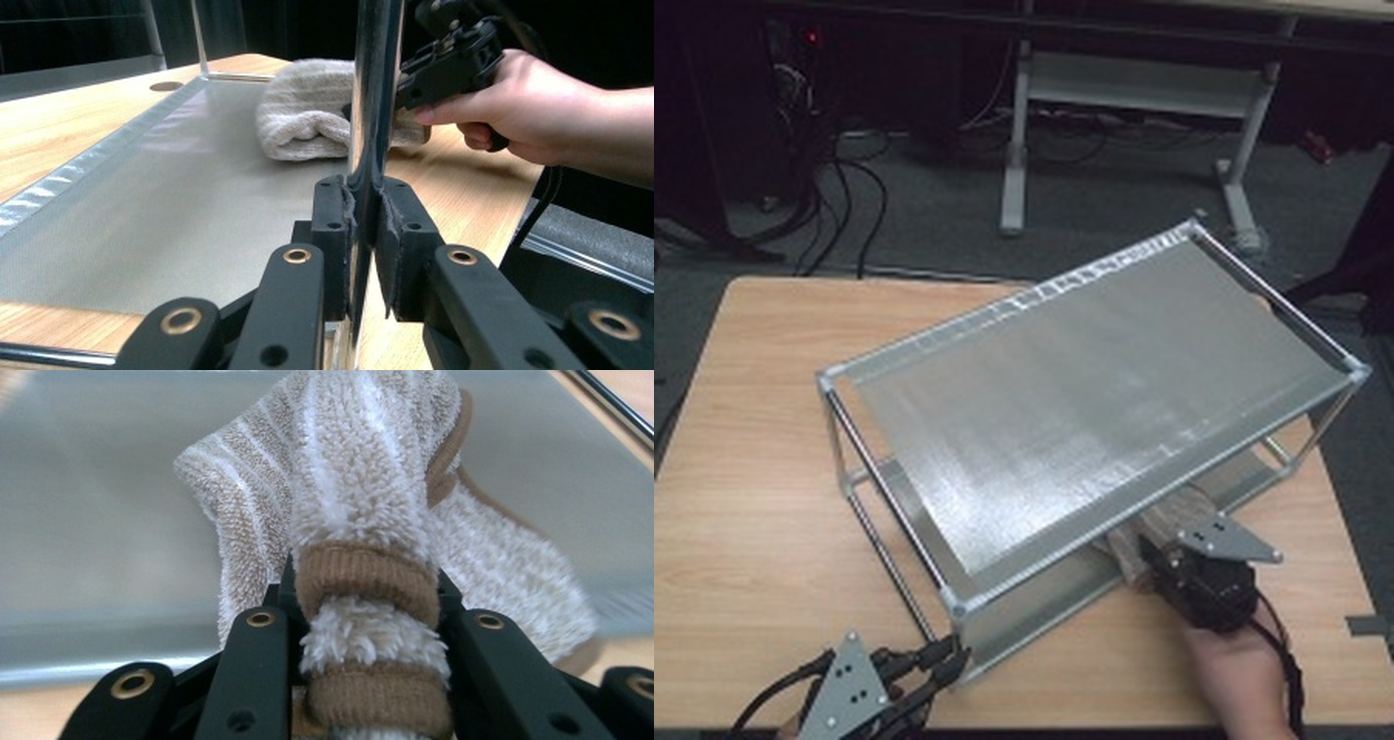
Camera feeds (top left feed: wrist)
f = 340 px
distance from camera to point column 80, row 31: 61.8 in.
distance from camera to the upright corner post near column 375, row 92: 3.2 in.
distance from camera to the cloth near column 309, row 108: 12.8 in.
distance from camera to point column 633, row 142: 9.5 in.
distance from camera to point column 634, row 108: 9.4 in.
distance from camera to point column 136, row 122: 15.8 in.
